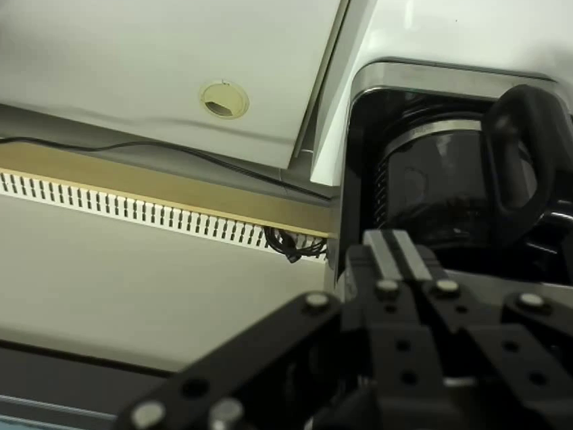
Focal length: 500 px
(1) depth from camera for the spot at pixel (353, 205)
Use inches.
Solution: 18.2 in
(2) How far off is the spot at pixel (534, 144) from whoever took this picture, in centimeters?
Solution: 34.3 cm
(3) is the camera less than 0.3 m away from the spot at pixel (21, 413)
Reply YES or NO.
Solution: NO
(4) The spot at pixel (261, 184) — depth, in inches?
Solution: 30.7 in
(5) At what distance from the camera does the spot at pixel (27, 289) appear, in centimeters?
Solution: 64.5 cm
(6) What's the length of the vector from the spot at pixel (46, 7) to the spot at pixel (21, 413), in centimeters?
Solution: 49.8 cm
